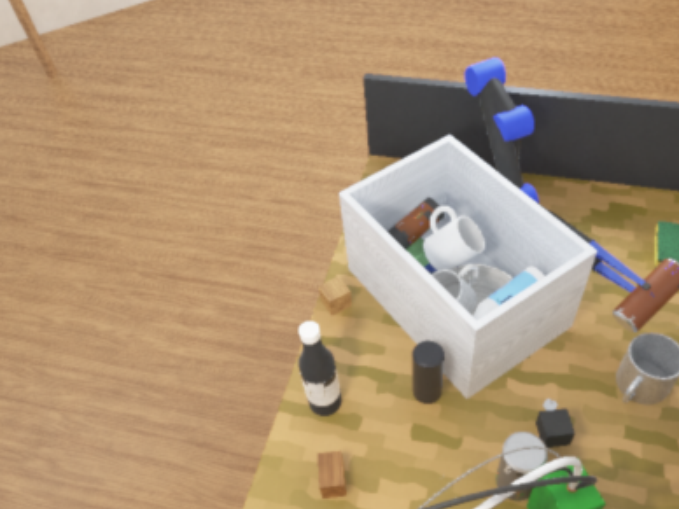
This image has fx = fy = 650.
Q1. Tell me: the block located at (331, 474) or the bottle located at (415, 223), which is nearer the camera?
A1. the block

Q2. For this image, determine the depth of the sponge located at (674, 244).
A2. around 1.30 m

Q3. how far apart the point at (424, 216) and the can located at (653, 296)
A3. around 0.43 m

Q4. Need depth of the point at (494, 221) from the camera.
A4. around 1.27 m

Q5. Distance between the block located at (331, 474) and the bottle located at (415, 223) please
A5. around 0.49 m

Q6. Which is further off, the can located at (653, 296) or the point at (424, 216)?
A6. the point at (424, 216)

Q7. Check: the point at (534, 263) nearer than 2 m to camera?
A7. yes

